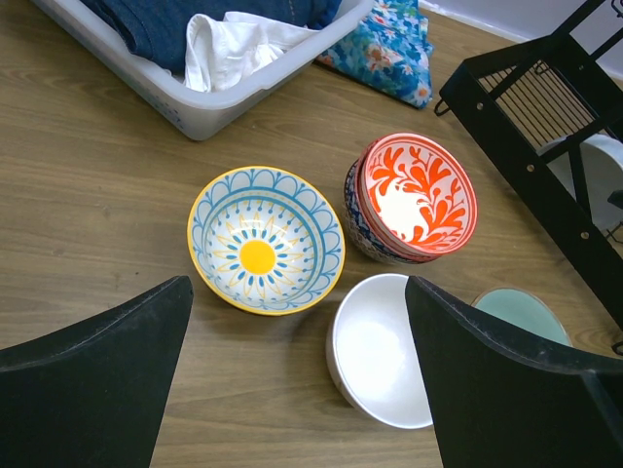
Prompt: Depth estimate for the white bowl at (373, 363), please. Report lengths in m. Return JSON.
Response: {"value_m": 0.332}

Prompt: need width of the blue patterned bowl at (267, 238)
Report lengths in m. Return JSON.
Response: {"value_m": 0.121}

